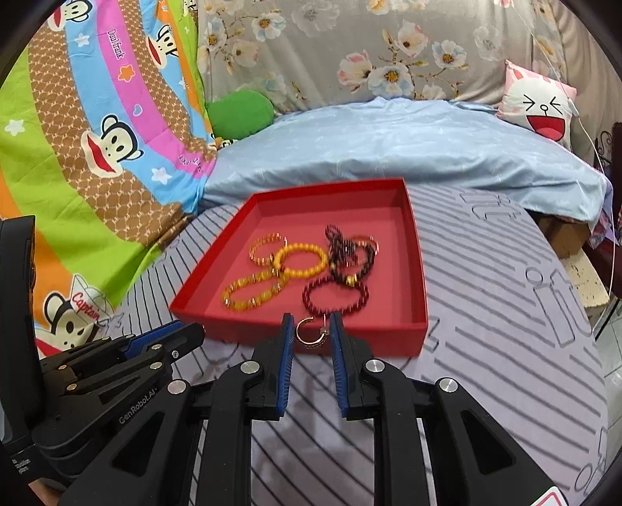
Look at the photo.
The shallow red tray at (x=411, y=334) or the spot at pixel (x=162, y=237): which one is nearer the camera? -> The shallow red tray at (x=411, y=334).
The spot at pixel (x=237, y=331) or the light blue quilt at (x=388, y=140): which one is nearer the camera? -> The spot at pixel (x=237, y=331).
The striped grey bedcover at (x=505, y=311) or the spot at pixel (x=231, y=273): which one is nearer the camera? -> The striped grey bedcover at (x=505, y=311).
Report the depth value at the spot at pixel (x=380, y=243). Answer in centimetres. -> 29.0 cm.
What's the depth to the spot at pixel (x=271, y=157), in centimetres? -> 57.6 cm.
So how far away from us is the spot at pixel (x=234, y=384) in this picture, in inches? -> 2.7 in.
